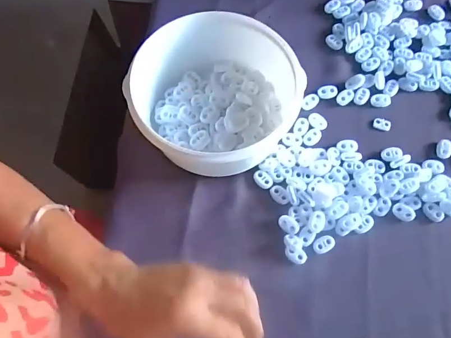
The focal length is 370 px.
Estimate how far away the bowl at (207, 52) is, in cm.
38.2
